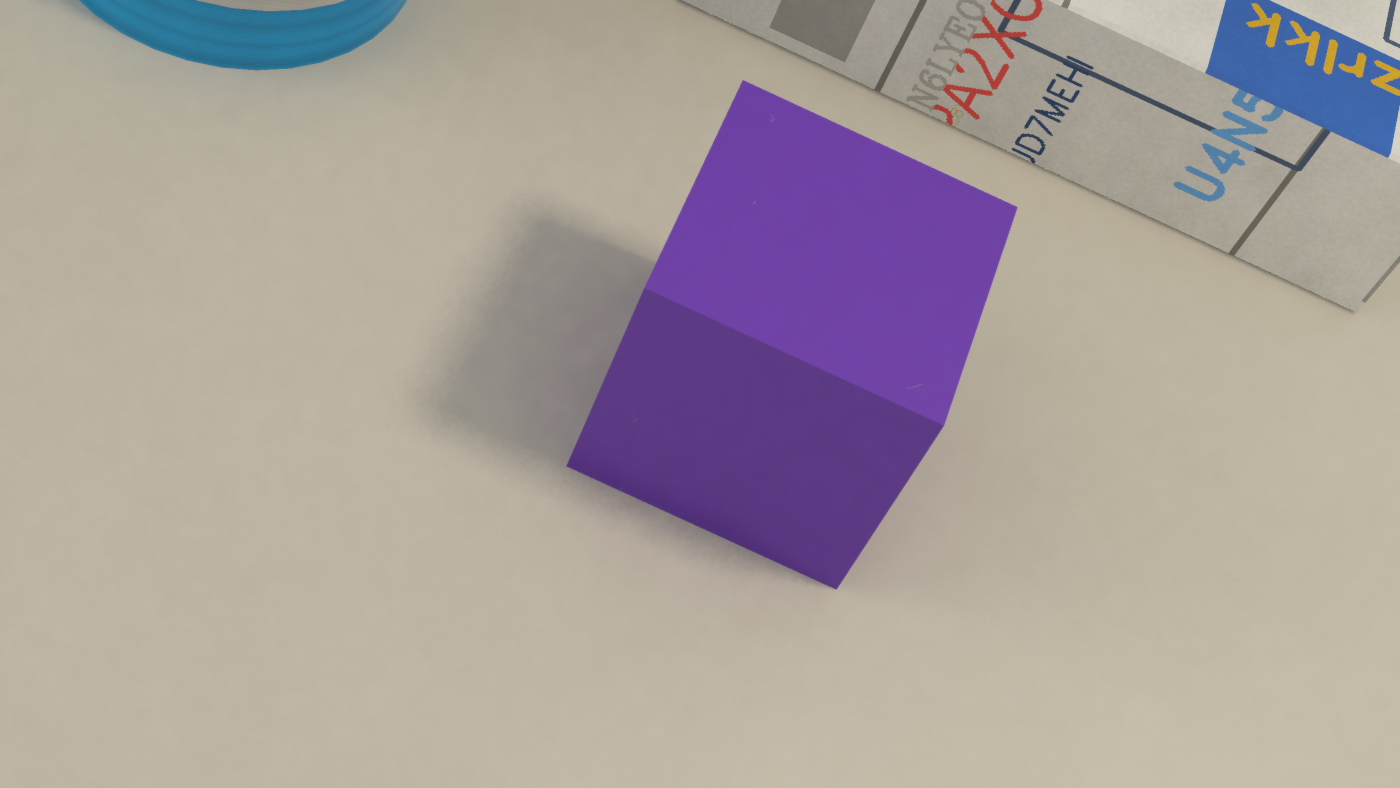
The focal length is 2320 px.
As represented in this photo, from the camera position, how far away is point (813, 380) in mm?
340

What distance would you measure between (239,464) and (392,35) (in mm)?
98

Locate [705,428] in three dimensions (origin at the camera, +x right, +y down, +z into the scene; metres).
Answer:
(0.001, 0.005, 0.356)

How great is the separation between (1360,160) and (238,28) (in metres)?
0.20

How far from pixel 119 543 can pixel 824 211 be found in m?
0.12

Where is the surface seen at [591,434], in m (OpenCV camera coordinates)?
(-0.017, 0.006, 0.366)

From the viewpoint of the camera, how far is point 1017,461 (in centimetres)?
40.2

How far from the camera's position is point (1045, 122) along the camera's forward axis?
1.432 feet

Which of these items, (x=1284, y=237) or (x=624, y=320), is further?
(x=1284, y=237)

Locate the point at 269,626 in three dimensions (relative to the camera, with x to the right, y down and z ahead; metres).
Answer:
(-0.064, 0.034, 0.343)

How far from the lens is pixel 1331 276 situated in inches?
17.40

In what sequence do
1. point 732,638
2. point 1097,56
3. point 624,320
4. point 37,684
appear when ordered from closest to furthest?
point 37,684 < point 732,638 < point 624,320 < point 1097,56

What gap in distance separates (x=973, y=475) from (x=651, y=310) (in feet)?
0.27

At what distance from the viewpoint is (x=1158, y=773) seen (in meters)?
0.37

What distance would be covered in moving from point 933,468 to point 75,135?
6.07 inches

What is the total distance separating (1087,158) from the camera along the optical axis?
44.0 centimetres

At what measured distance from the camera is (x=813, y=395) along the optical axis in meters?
0.34

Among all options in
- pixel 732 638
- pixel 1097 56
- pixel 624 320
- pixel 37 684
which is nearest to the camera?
pixel 37 684

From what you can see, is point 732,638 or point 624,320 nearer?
point 732,638

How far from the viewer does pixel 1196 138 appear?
42.8cm

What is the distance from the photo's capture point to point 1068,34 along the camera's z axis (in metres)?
0.42

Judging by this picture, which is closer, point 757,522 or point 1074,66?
point 757,522

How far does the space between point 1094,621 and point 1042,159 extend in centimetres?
10.0
